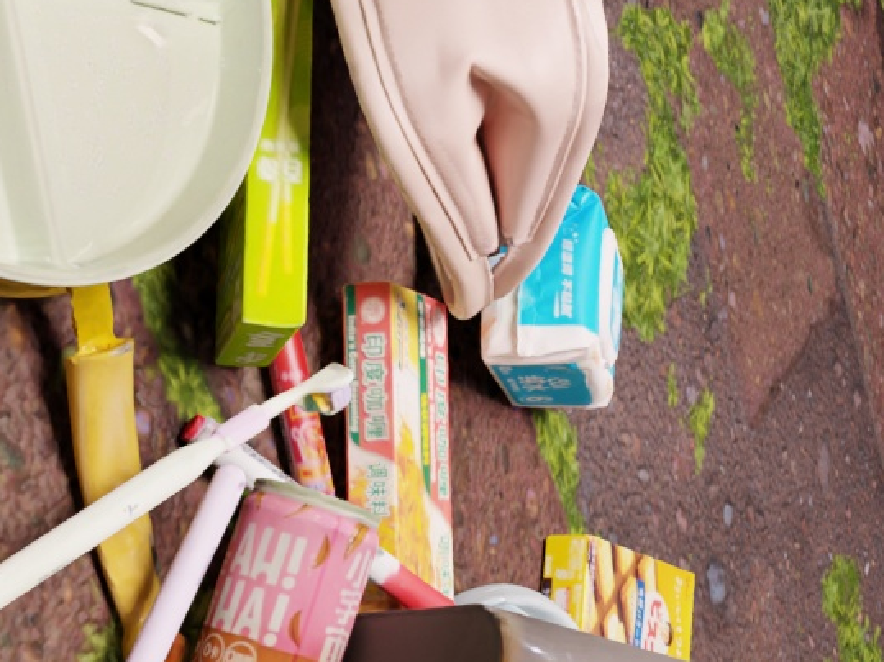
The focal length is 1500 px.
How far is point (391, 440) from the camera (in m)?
0.700
